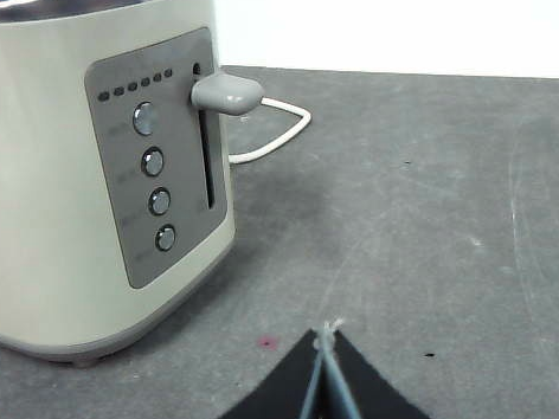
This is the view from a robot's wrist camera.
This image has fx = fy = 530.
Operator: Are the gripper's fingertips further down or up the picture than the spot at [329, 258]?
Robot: The gripper's fingertips are further down in the picture.
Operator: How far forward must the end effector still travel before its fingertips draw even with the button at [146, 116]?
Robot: Around 12.5 centimetres to go.
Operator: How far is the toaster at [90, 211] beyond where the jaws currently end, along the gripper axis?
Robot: It's 10.2 centimetres.
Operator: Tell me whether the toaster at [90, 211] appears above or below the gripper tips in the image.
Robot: In the image, the toaster at [90, 211] is above the gripper tips.
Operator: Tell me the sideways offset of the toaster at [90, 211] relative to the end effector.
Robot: Maybe 10.3 centimetres left.
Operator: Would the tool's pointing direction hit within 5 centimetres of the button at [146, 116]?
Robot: No.
